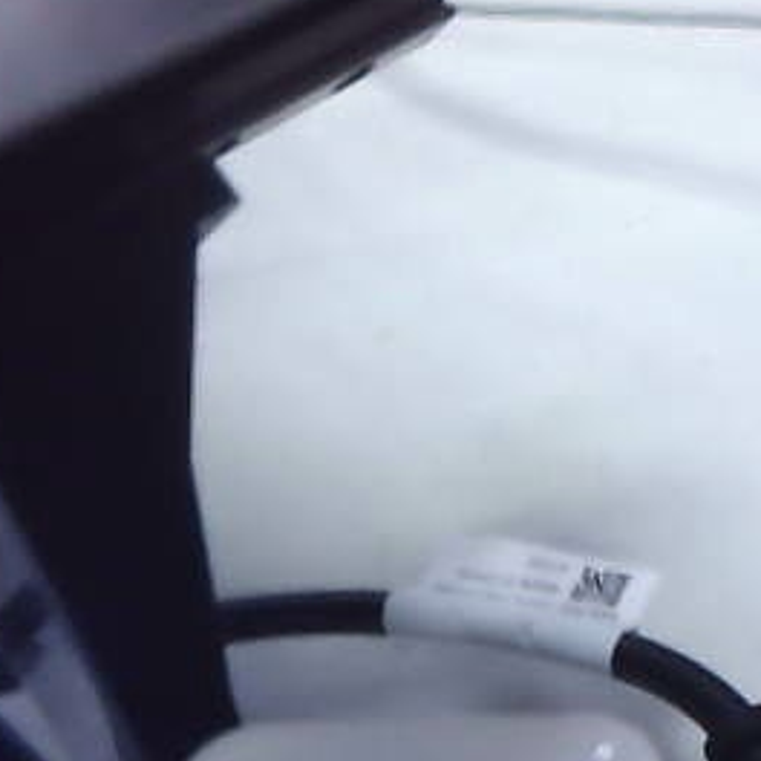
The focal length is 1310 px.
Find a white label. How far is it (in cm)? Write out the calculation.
Location: (552, 603)
Opposite edges: (419, 581), (638, 618)
Size in the image = √((638 - 419)² + (618 - 581)²) = 222 px
Actual size ≈ 3.2 cm
Distance from the camera = focal length × actual size / size in the image = 1310 × 3.2 / 222 = 18.9 cm
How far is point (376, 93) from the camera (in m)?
0.281
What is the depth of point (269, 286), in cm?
24.9
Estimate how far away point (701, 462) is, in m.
0.227
